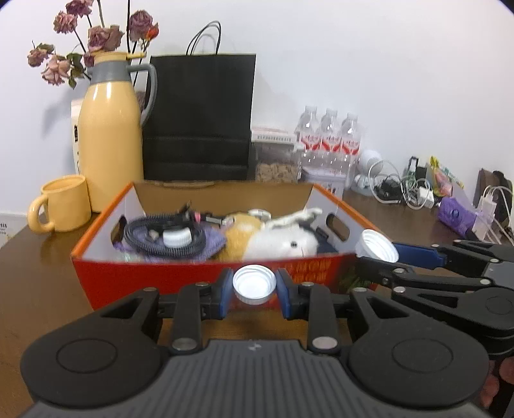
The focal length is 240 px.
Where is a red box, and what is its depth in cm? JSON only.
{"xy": [199, 273], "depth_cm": 18.9}
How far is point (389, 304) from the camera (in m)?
0.080
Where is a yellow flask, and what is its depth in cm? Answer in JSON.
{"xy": [111, 135], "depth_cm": 35.9}
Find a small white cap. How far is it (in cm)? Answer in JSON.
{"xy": [254, 285], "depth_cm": 13.1}
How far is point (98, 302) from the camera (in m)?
0.185
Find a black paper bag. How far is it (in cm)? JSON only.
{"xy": [199, 119], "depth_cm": 50.0}
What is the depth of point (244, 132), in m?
0.513
